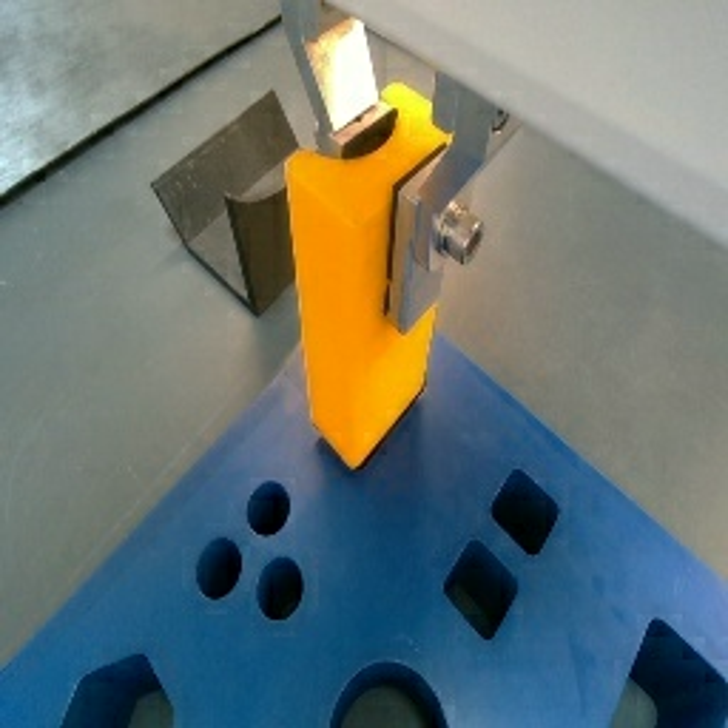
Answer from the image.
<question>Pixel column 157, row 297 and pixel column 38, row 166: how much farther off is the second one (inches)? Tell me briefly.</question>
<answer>Around 2.5 in, I think.</answer>
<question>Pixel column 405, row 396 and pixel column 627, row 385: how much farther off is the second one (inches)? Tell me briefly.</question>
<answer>Around 3.1 in, I think.</answer>
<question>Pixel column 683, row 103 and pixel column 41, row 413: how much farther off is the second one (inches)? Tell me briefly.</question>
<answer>Around 8.7 in, I think.</answer>
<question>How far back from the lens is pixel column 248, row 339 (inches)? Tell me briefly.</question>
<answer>Maybe 11.7 in.</answer>
